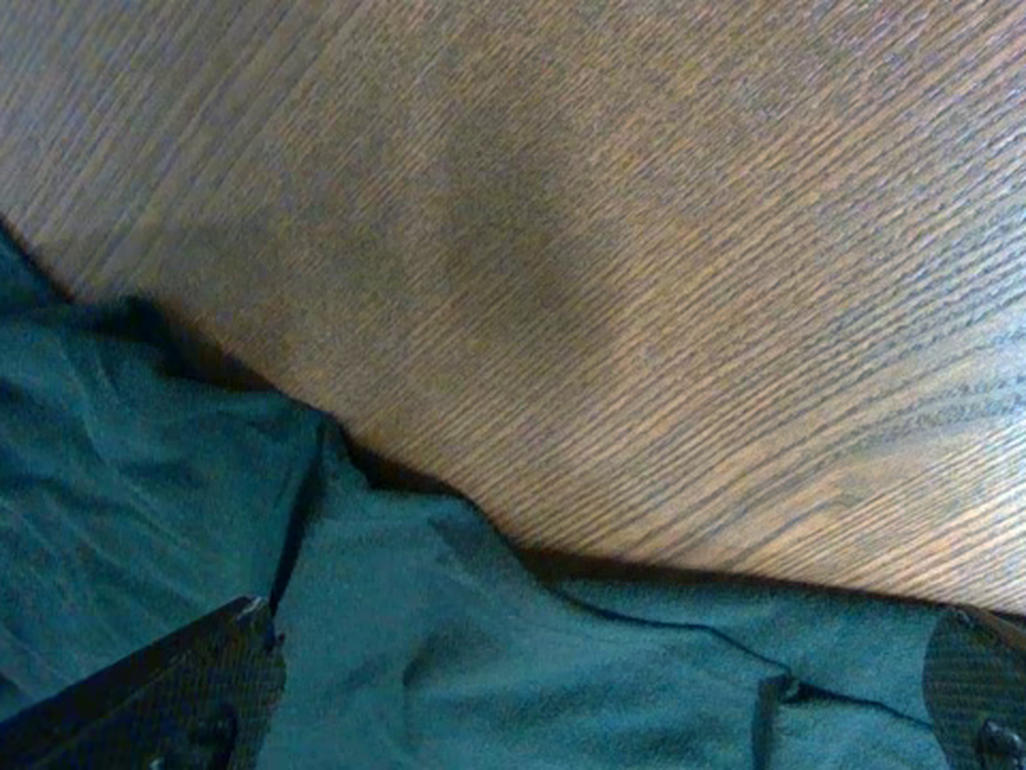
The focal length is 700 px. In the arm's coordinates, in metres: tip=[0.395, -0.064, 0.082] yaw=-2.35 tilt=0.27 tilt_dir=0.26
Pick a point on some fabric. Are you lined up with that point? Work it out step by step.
Fabric: at (142, 493)
Going straight down, the gripper lands at: (687, 418)
Offset right in the picture ≈ -0.176 m
Offset up in the picture ≈ -0.038 m
Picture right, in the arm's axes = (cos(yaw), sin(yaw)) = (cos(-2.35), sin(-2.35)) = (-0.703, -0.711)
Picture up, in the arm's axes = (-sin(yaw), cos(yaw)) = (0.711, -0.703)
Move = offset right × picture right + offset up × picture up = -0.176 × (-0.703, -0.711) + (-0.038) × (0.711, -0.703) = (0.097, 0.152) m
Goal = tip + move = (0.395, -0.064) + (0.097, 0.152) = (0.492, 0.088) m
Distance to move = √(0.097² + 0.152²) = 0.180 m
Lined up (within 0.02 m)? 0.180 ≥ 0.02, so no
